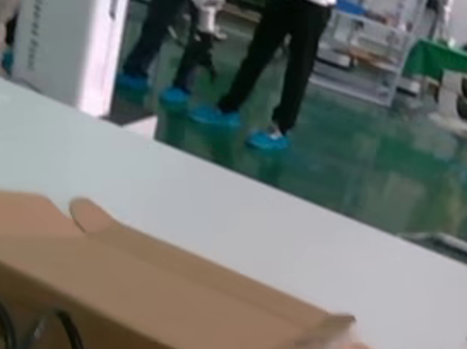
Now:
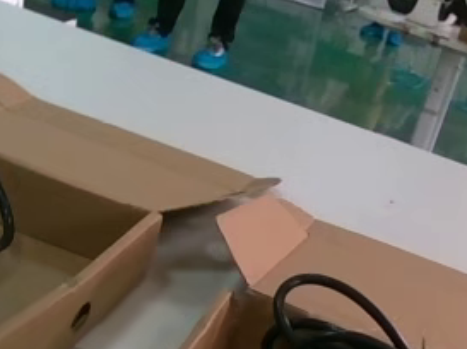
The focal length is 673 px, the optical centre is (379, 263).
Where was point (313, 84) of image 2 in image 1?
[376, 177]
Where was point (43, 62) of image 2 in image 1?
[127, 181]
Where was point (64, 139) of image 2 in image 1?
[141, 270]
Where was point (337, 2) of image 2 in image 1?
[403, 100]
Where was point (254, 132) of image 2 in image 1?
[327, 258]
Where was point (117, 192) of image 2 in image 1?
[192, 344]
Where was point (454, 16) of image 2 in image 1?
out of view
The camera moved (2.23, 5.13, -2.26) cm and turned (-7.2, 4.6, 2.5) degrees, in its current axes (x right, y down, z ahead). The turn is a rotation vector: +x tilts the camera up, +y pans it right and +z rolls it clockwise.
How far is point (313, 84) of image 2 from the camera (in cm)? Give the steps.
Same point in image 1: (376, 177)
Lens distortion: small
Without the rotation = (376, 177) rotated by (7.2, -4.6, -2.5) degrees = (315, 90)
Disparity in y = 90 − 84 = 6 px, too small to triangulate
Depth ≈ 305.3 cm
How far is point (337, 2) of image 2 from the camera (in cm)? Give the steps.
Same point in image 1: (403, 100)
Lens distortion: small
Without the rotation = (403, 100) rotated by (7.2, -4.6, -2.5) degrees = (339, 7)
Disparity in y = 7 − 2 = 5 px, too small to triangulate
Depth ≈ 454.2 cm
